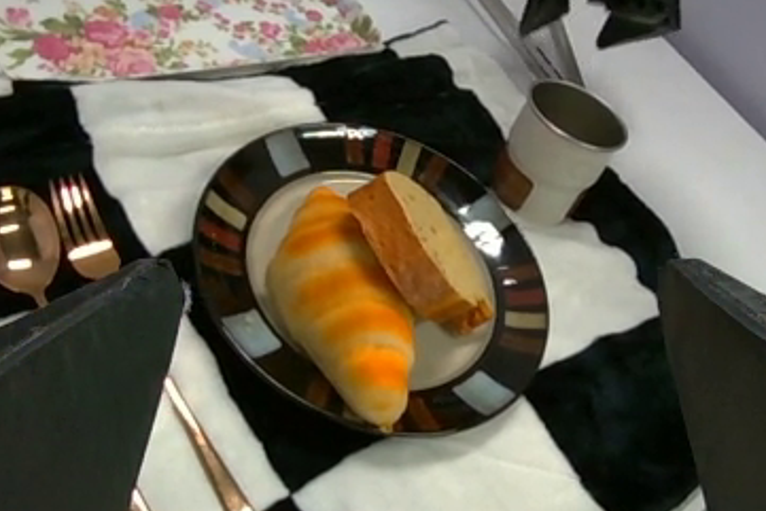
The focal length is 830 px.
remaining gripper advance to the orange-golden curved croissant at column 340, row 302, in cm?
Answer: About 14.1 cm.
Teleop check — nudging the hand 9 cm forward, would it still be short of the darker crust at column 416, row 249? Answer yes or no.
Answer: Yes
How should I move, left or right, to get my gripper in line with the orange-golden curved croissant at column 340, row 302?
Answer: For the orange-golden curved croissant at column 340, row 302, it's left.
